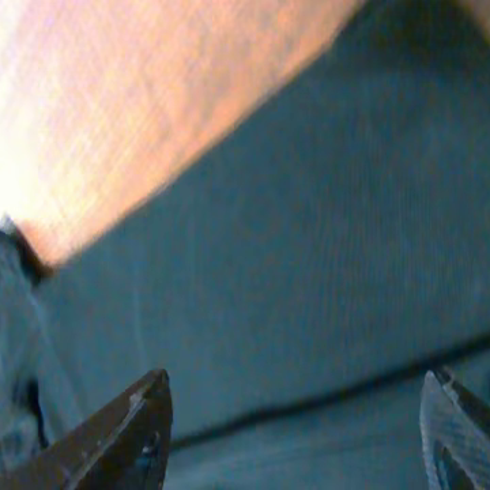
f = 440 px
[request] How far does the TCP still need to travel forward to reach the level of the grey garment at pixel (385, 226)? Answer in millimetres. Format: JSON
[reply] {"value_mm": 121}
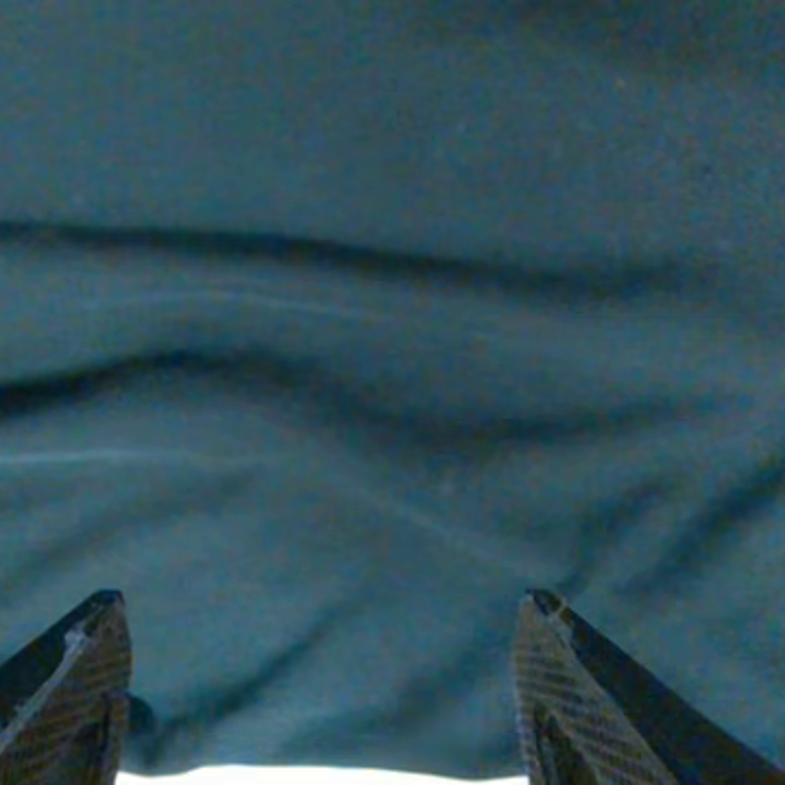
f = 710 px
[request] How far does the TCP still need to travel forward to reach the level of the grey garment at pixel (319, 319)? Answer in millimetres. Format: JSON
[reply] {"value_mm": 180}
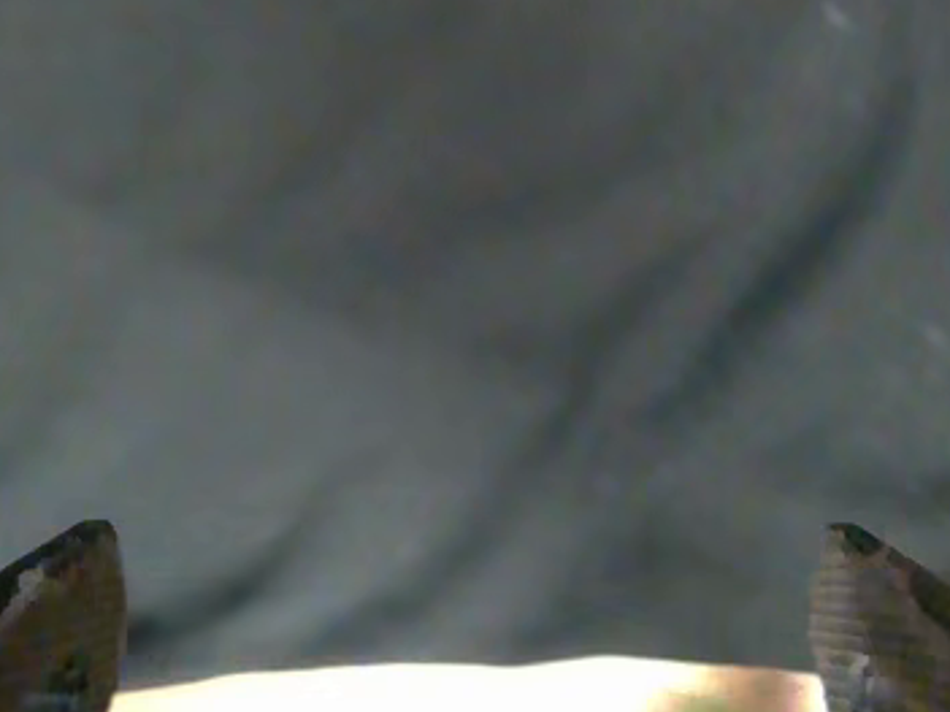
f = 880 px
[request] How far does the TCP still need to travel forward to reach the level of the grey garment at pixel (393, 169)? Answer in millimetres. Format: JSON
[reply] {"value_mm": 153}
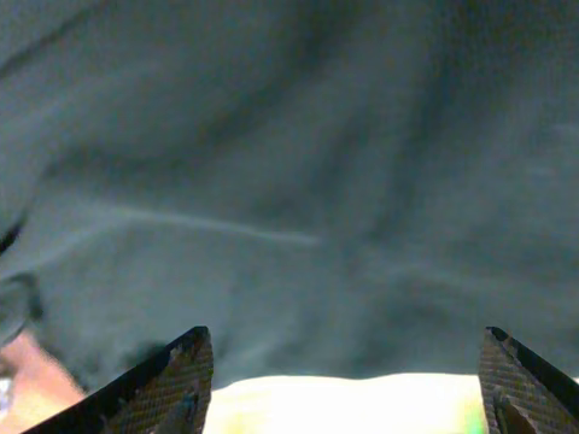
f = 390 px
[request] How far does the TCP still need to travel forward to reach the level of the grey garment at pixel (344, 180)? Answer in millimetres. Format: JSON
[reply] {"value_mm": 70}
